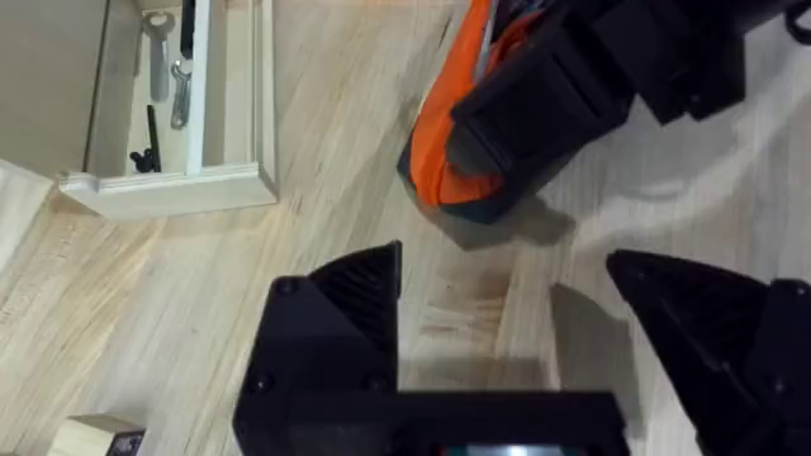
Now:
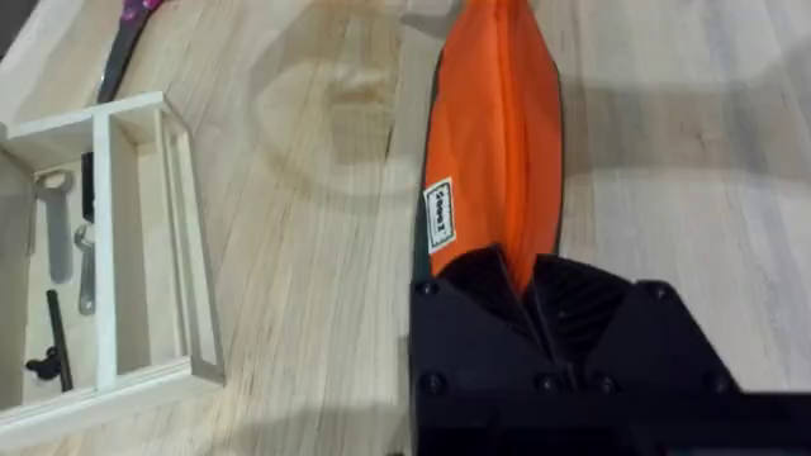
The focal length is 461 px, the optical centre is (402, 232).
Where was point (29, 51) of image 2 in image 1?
out of view
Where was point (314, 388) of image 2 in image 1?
[349, 217]
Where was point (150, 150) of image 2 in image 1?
[240, 4]
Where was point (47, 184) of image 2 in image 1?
[152, 21]
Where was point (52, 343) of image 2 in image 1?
[149, 146]
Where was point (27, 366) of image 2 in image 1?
[129, 156]
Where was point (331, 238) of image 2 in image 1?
[381, 103]
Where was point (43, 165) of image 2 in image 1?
[150, 6]
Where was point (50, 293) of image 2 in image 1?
[149, 107]
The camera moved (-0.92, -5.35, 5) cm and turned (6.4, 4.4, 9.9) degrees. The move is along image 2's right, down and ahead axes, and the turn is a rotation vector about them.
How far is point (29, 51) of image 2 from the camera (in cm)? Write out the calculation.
Same point in image 1: out of view, so can't triangulate
Estimated depth ≈ 36.8 cm
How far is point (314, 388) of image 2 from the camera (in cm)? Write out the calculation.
Same point in image 1: (349, 217)
Lens distortion: small
With the camera's turn undone = (349, 217) rotated by (-6.4, -4.4, -9.9) degrees = (315, 281)
Shift in y = 281 - 388 = -107 px
Pixels from centre = 281 - 232 = 49 px
Depth = (focal length * move down - pixels from centre * move ahead) / shift = (461 * (-5.35) - 49 * 5) / (-107) = (-2466.35 - 245) / (-107) = -2711.35 / (-107) = 25.3 cm
